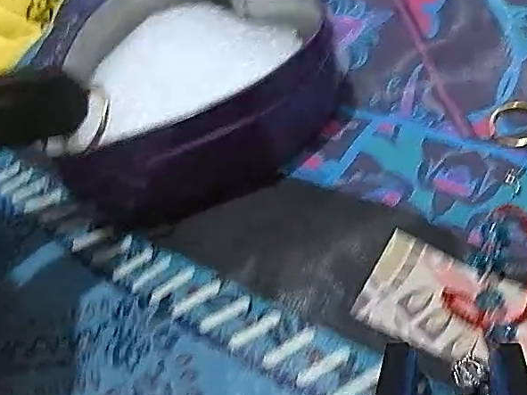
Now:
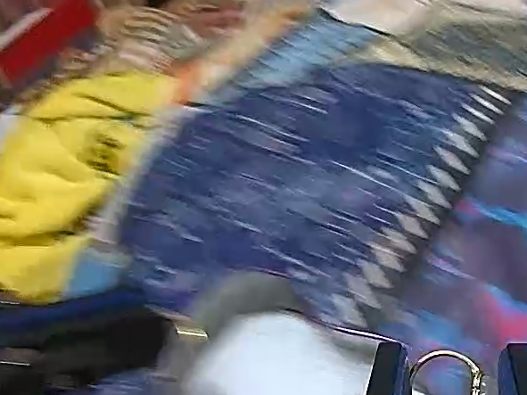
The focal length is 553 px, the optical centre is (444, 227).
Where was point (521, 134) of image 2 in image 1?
out of view
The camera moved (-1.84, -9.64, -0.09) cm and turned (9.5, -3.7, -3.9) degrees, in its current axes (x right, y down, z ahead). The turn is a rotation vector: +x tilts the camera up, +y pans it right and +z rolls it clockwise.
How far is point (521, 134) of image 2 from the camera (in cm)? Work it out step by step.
Match in image 1: out of view, so can't triangulate
Depth by eye ≈ 26.9 cm
